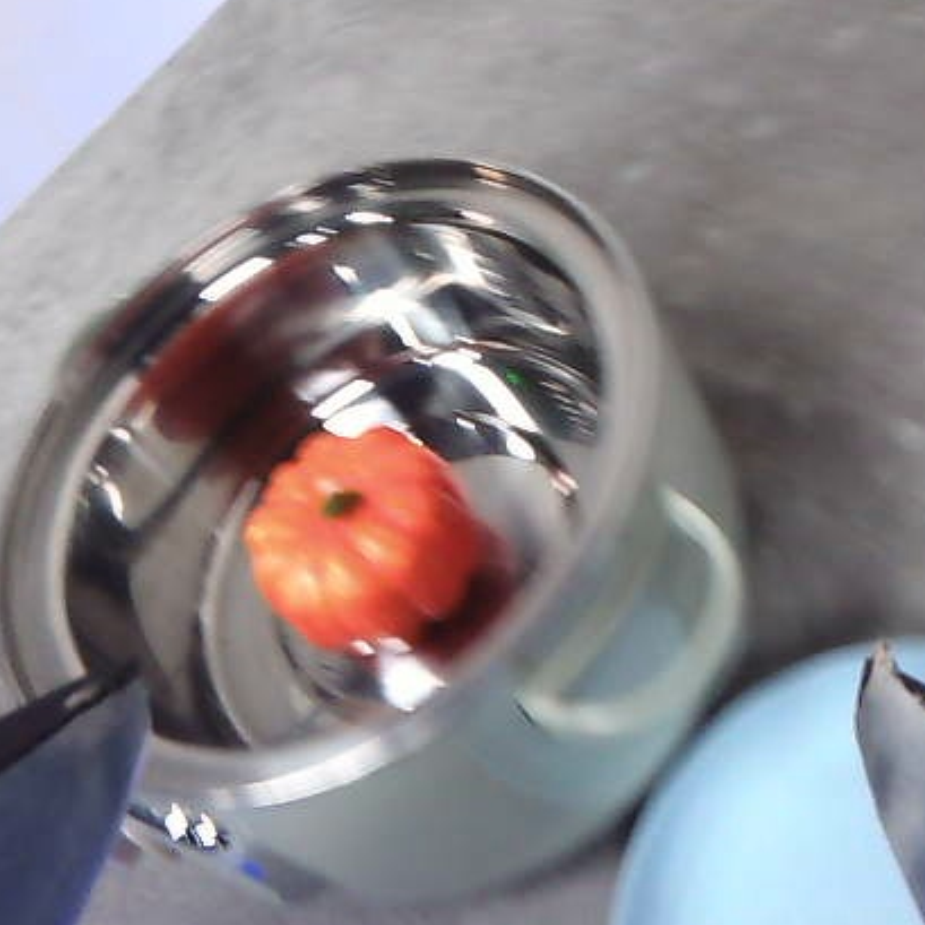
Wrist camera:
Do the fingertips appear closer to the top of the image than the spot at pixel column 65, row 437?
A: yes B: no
B
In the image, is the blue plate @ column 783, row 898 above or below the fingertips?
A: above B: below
B
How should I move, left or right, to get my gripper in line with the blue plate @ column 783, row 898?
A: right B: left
A
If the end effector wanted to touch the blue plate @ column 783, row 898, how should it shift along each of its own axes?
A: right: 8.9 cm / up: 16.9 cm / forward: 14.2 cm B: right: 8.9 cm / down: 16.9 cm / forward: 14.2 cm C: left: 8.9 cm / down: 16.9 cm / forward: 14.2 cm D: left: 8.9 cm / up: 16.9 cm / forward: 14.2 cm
B
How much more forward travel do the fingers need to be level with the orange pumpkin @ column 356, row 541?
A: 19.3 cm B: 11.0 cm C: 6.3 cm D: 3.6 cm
A
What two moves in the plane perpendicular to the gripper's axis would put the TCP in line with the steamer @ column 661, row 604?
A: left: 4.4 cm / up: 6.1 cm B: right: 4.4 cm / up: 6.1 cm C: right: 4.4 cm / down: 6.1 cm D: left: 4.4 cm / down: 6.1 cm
C
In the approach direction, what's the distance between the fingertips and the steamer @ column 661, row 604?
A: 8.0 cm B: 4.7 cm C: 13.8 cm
C
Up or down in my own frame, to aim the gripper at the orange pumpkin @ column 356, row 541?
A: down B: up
A
